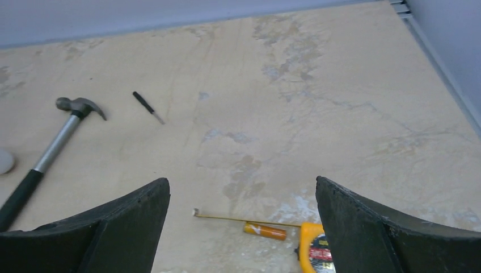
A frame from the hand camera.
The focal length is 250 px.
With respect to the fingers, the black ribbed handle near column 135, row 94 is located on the left.
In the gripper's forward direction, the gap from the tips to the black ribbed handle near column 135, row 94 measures 22.1 cm.
